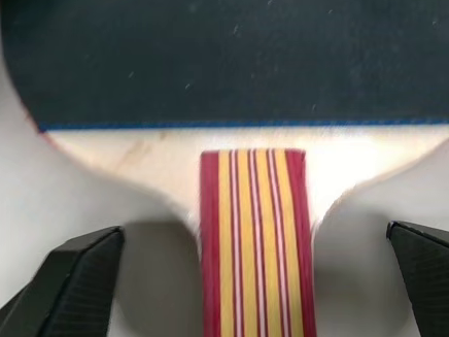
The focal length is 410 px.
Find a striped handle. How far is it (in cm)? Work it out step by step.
Position in the image: (255, 287)
Opposite edges: (204, 300), (312, 297)
Size in the image = √((312 − 204)² + (300 − 297)²) = 108 px
Real size ≈ 2.3 cm
Depth = focal length × real size ÷ size in the image = 410 × 2.3 ÷ 108 = 8.7 cm
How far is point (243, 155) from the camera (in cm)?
9.7
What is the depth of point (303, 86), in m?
0.11
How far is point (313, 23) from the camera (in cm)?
11.9
